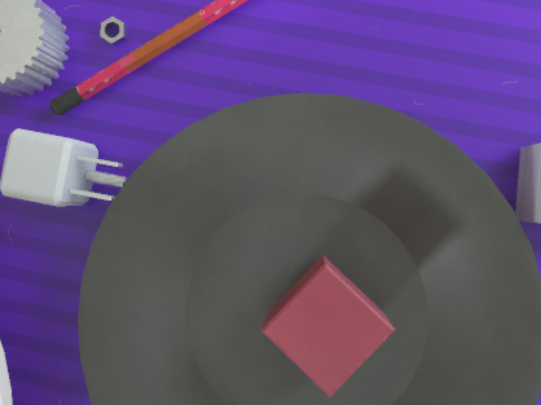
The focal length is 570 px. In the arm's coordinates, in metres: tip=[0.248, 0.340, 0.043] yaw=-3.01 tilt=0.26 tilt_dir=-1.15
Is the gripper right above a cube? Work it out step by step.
Cube: pixel (326, 325)
Going straight down, the gripper lands at: (293, 281)
Offset right in the image: about 0.012 m
Offset up in the image: about -0.011 m
Image right, in the arm's axes = (cos(yaw), sin(yaw)) = (cos(-3.01), sin(-3.01)) = (-0.991, -0.131)
Image up, in the arm's axes = (-sin(yaw), cos(yaw)) = (0.131, -0.991)
Move = offset right * image right + offset up * image up = 0.012 * (-0.991, -0.131) + (-0.011) * (0.131, -0.991) = (-0.013, 0.009) m
Target = tip + move = (0.248, 0.340) + (-0.013, 0.009) = (0.235, 0.349) m
Distance to move = sqrt((-0.013)^2 + 0.009^2) = 0.016 m
Lined up (within 0.02 m)? 0.016 < 0.02, so yes
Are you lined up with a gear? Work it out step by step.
Gear: pixel (18, 44)
Going straight down, the gripper lands at: (293, 281)
Offset right in the image: about -0.100 m
Offset up in the image: about 0.093 m
Image right, in the arm's axes = (cos(yaw), sin(yaw)) = (cos(-3.01), sin(-3.01)) = (-0.991, -0.131)
Image up, in the arm's axes = (-sin(yaw), cos(yaw)) = (0.131, -0.991)
Move = offset right * image right + offset up * image up = -0.100 * (-0.991, -0.131) + 0.093 * (0.131, -0.991) = (0.111, -0.079) m
Target = tip + move = (0.248, 0.340) + (0.111, -0.079) = (0.359, 0.261) m
Distance to move = sqrt(0.111^2 + (-0.079)^2) = 0.136 m
Lined up (within 0.02 m)? 0.136 >= 0.02, so no
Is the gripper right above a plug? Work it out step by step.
Plug: pixel (53, 170)
Going straight down, the gripper lands at: (293, 281)
Offset right in the image: about -0.083 m
Offset up in the image: about 0.044 m
Image right, in the arm's axes = (cos(yaw), sin(yaw)) = (cos(-3.01), sin(-3.01)) = (-0.991, -0.131)
Image up, in the arm's axes = (-sin(yaw), cos(yaw)) = (0.131, -0.991)
Move = offset right * image right + offset up * image up = -0.083 * (-0.991, -0.131) + 0.044 * (0.131, -0.991) = (0.088, -0.033) m
Target = tip + move = (0.248, 0.340) + (0.088, -0.033) = (0.336, 0.307) m
Distance to move = sqrt(0.088^2 + (-0.033)^2) = 0.094 m
Lined up (within 0.02 m)? 0.094 >= 0.02, so no
